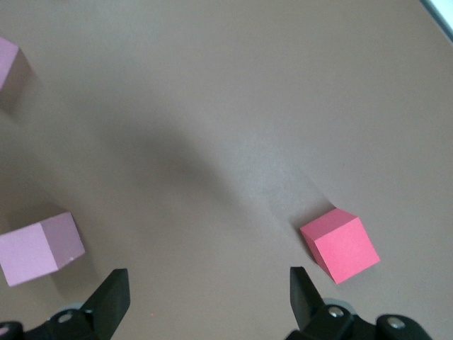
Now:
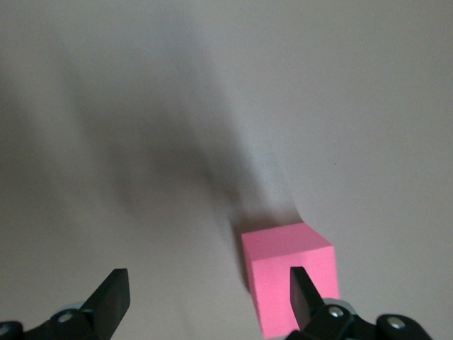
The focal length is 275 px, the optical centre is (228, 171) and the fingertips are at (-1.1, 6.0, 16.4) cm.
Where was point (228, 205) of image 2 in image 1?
[285, 213]
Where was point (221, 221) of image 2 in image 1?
[283, 224]
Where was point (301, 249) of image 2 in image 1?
[340, 225]
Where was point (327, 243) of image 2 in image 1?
[354, 216]
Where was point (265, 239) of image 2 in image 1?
[316, 226]
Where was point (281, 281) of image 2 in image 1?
[335, 247]
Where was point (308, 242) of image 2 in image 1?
[343, 219]
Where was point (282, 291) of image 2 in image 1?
[336, 253]
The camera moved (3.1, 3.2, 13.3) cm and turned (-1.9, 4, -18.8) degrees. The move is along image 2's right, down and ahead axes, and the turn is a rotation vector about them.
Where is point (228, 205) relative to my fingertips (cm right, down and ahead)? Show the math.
Same point in image 1: (285, 213)
Lens distortion: small
With the camera's turn undone = (285, 213) rotated by (1.9, -4, 18.8) degrees = (251, 216)
Shift in x = 251 - 228 = 23 px
Pixels from centre = 251 - 228 = 23 px
Depth = (focal length * move right - pixels from centre * move ahead) / shift = (275 * 3.1 - 23 * 13.3) / 23 = (852.5 - 305.9) / 23 = 546.6 / 23 = 23.8 cm
Right of the camera = (x - centre x) * depth / focal length = (228 - 228) * 23.8 / 275 = 0.0 cm
Down from the camera = (y - centre y) * depth / focal length = (205 - 171) * 23.8 / 275 = 2.9 cm
From the fingertips = (right, down, depth) - fingertips = (0.0, 2.9, 23.8) - (-1.1, 6.0, 16.4) = (1.1, -3.1, 7.4) cm
Between the fingers? no
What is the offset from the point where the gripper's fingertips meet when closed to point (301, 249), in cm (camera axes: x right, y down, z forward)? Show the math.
Same point in image 1: (340, 225)
Lens distortion: small
With the camera's turn undone = (340, 225) rotated by (1.9, -4, 18.8) degrees = (297, 244)
Shift in y = 244 - 249 = -5 px, too small to triangulate
Depth by eye: about 18.9 cm
Right of the camera = (x - centre x) * depth / focal length = (301 - 228) * 18.9 / 275 = 5.0 cm
Down from the camera = (y - centre y) * depth / focal length = (249 - 171) * 18.9 / 275 = 5.4 cm
From the fingertips = (right, down, depth) - fingertips = (5.0, 5.4, 18.9) - (-1.1, 6.0, 16.4) = (6.1, -0.6, 2.5) cm
Between the fingers? no
